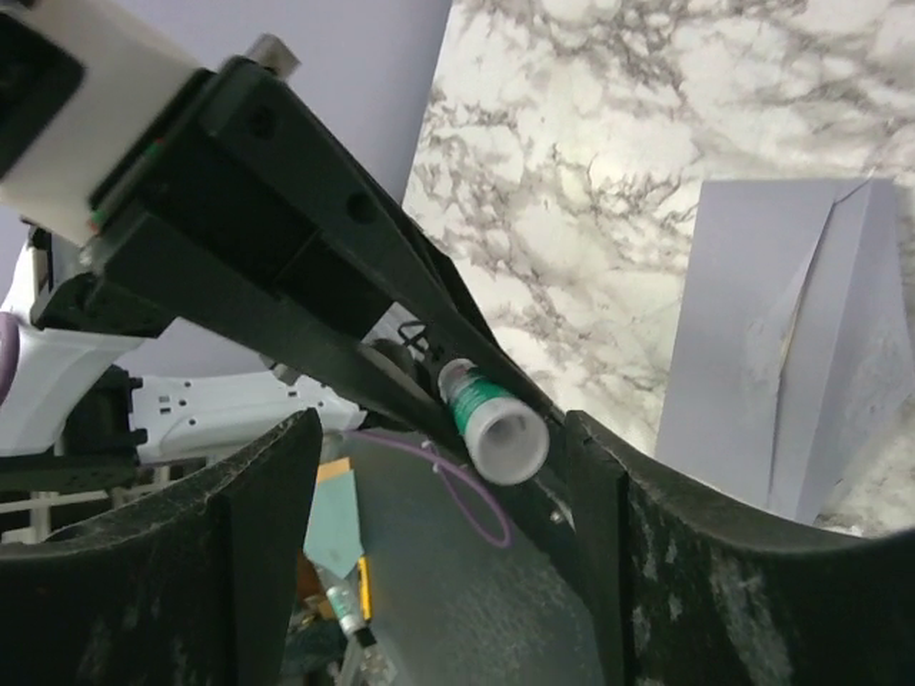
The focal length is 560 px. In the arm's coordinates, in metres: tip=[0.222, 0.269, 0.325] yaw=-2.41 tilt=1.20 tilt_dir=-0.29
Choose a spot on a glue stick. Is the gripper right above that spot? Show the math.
Glue stick: at (506, 436)
Spot straight below the gripper: (466, 418)
Offset right in the picture ≈ 0.018 m
Offset up in the picture ≈ -0.004 m
Picture right, in the arm's axes = (cos(yaw), sin(yaw)) = (cos(-2.41), sin(-2.41)) = (-0.744, -0.668)
Picture up, in the arm's axes = (-sin(yaw), cos(yaw)) = (0.668, -0.744)
Move = offset right × picture right + offset up × picture up = 0.018 × (-0.744, -0.668) + (-0.004) × (0.668, -0.744) = (-0.016, -0.009) m
Goal = tip + move = (0.222, 0.269) + (-0.016, -0.009) = (0.206, 0.260) m
Length of the move = √((-0.016)² + (-0.009)²) = 0.018 m
Lined up (within 0.02 m)? 0.018 < 0.02, so yes
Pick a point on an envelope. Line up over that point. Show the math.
Envelope: at (792, 365)
Spot straight below the gripper: (466, 418)
Offset right in the picture ≈ -0.043 m, after correcting for the viewing angle (in raw pixels, the point is right of the landing spot)
Offset up in the picture ≈ 0.014 m
Picture right, in the arm's axes = (cos(yaw), sin(yaw)) = (cos(-2.41), sin(-2.41)) = (-0.744, -0.668)
Picture up, in the arm's axes = (-sin(yaw), cos(yaw)) = (0.668, -0.744)
Move = offset right × picture right + offset up × picture up = -0.043 × (-0.744, -0.668) + 0.014 × (0.668, -0.744) = (0.041, 0.018) m
Goal = tip + move = (0.222, 0.269) + (0.041, 0.018) = (0.263, 0.287) m
Length of the move = √(0.041² + 0.018²) = 0.045 m
Lined up before the move (within 0.02 m)? 0.045 ≥ 0.02, so no
